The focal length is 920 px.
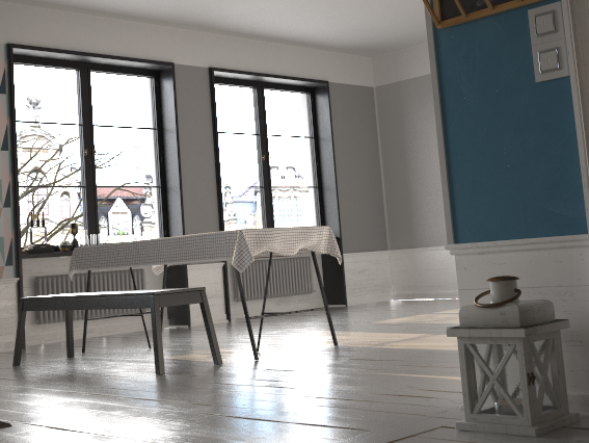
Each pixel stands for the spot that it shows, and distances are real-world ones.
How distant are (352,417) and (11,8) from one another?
5.84 metres

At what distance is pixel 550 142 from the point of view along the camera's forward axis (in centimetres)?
316

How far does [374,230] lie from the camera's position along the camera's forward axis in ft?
36.6

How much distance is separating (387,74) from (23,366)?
6480mm

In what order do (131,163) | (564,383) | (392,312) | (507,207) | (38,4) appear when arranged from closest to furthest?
1. (564,383)
2. (507,207)
3. (38,4)
4. (392,312)
5. (131,163)

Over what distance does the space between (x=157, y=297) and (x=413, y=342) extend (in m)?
1.71

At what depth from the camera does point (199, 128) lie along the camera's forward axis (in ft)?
30.6

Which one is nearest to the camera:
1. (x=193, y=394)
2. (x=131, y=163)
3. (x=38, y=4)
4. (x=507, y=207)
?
(x=507, y=207)

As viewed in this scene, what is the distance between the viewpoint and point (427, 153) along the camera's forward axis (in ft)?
35.7

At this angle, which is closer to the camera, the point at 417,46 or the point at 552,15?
the point at 552,15

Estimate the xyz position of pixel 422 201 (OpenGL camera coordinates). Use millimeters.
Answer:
(1511, 245, -10956)

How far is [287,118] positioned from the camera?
54650mm

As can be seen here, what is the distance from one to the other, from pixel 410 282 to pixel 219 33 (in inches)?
149

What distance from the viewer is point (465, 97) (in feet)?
11.1

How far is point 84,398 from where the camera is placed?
4432mm

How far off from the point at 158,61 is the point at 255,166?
43515mm

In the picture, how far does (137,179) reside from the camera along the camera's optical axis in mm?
46551

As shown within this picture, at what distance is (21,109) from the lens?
4210 cm

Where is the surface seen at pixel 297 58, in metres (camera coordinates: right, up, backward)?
(0.04, 1.87, -10.47)

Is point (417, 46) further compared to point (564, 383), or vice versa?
point (417, 46)

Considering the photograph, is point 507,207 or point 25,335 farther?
point 25,335

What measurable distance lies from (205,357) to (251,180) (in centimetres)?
4637

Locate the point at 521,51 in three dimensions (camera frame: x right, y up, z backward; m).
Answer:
(0.80, 0.60, -3.22)
